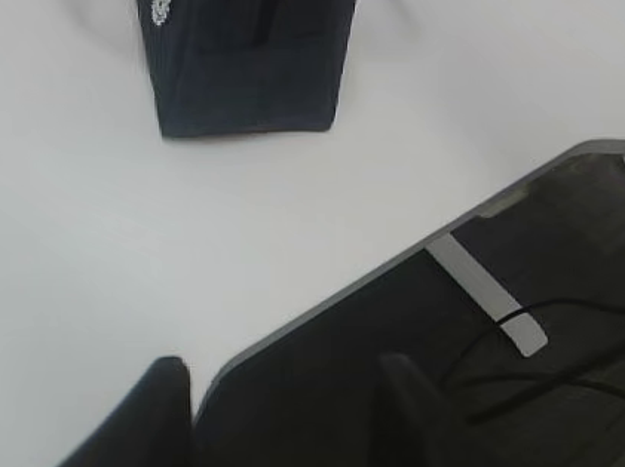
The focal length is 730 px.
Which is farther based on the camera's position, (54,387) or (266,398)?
(266,398)

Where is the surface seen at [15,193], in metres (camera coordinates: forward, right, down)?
(0.432, -0.179, -0.024)

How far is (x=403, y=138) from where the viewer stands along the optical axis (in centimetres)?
49.4

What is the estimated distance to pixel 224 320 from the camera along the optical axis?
16.07 inches

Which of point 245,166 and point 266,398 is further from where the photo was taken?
point 266,398

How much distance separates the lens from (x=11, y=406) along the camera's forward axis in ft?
1.209

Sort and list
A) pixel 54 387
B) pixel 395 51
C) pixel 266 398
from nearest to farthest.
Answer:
pixel 54 387 < pixel 395 51 < pixel 266 398

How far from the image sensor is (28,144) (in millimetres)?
451

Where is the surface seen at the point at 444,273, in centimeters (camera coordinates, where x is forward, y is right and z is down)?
(127.6, 22.6, 6.9)

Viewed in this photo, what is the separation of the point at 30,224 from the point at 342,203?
0.189m

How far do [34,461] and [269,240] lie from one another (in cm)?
17.5

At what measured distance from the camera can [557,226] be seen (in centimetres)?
138.1

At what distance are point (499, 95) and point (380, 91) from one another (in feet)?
0.279

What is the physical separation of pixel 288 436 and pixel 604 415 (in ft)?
1.681

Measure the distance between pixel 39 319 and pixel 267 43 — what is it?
20.6 cm

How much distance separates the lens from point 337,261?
1.436 feet

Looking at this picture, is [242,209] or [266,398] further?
[266,398]

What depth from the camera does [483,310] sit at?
4.118 ft

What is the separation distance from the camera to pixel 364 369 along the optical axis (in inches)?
45.86

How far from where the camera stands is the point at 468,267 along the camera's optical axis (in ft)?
4.245

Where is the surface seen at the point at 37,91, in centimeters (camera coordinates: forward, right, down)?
(47.3, -18.2, -9.4)

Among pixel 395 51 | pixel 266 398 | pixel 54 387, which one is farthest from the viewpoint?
pixel 266 398

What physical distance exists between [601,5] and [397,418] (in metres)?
0.573
